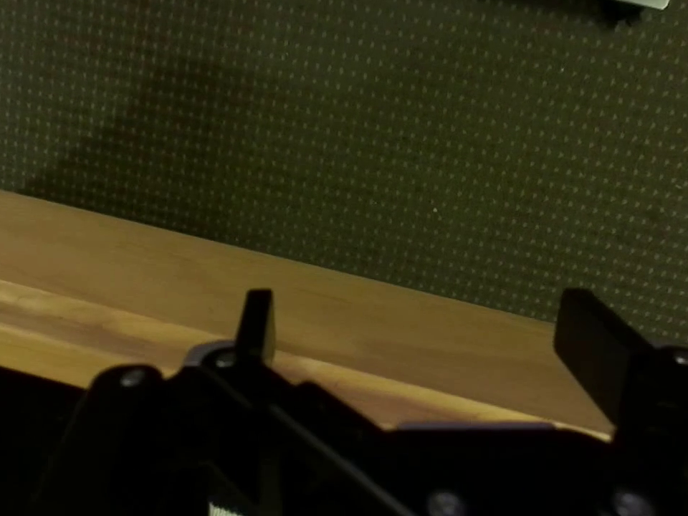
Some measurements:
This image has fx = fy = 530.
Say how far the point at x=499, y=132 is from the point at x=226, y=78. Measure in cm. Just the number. 47.4
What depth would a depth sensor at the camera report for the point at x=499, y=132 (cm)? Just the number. 88.5
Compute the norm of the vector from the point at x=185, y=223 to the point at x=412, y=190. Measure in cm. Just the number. 42.1
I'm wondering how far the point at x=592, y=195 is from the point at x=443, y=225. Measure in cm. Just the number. 24.5
